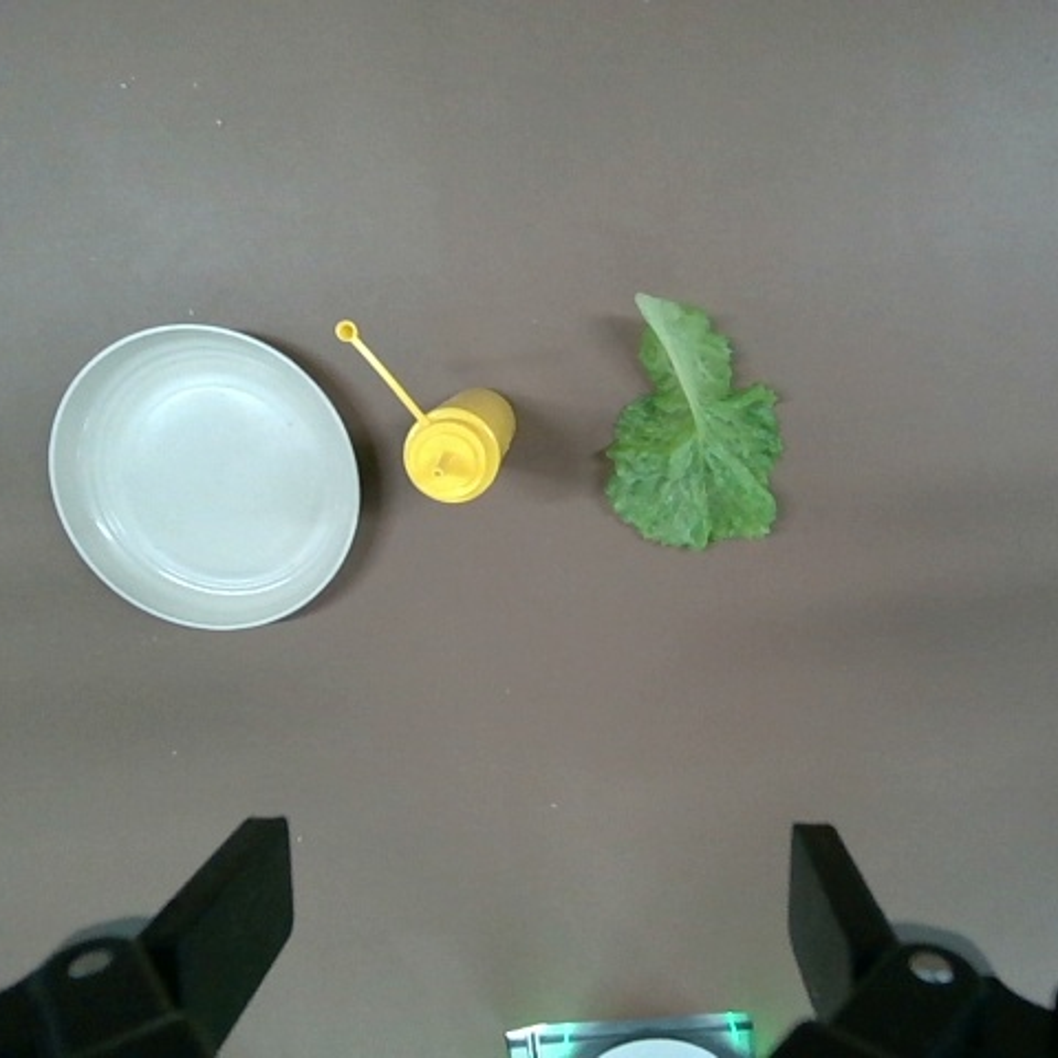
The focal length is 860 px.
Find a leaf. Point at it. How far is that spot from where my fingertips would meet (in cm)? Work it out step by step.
Where the fingertips would meet: pixel (548, 842), depth ≈ 16.4 cm
Leaf: pixel (695, 450), depth ≈ 54.0 cm
Ahead = object depth - fingertip depth = 54.0 - 16.4 = 37.6 cm
Right of the fingertips ≈ 6.8 cm
Down from the fingertips ≈ -11.1 cm
Distance = √(ahead² + right² + down²) = √(37.6² + 6.8² + (-11.1)²) = 39.8 cm
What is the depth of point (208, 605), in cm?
57.4
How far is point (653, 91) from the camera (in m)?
0.510
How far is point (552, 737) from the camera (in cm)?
61.3
